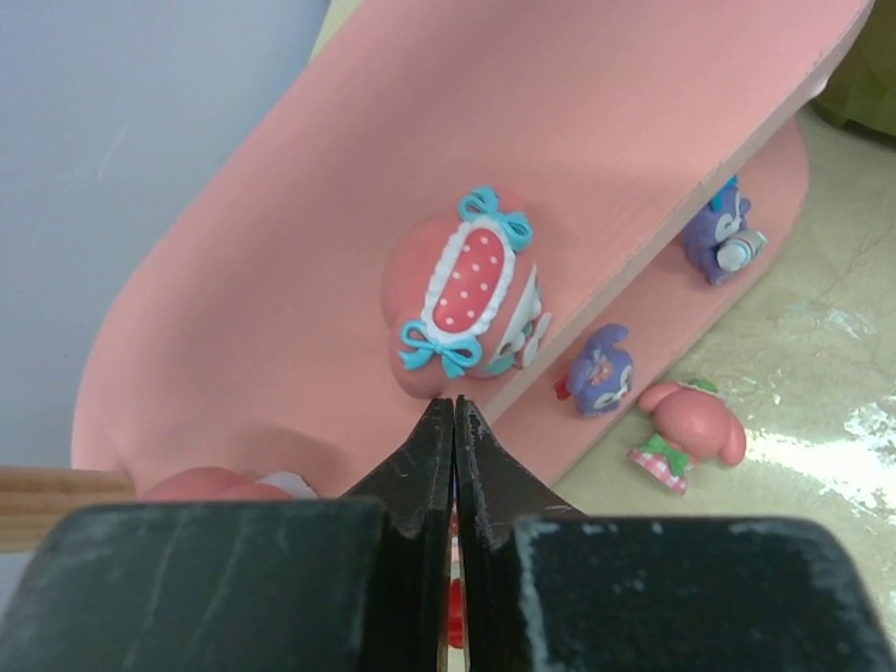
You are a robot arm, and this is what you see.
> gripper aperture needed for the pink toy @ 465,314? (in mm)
39 millimetres
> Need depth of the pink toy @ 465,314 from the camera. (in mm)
126 millimetres
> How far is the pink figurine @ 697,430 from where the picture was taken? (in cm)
29.3 centimetres
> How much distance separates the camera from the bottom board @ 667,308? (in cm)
32.1 centimetres
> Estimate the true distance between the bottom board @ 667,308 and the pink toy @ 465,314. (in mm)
229 millimetres
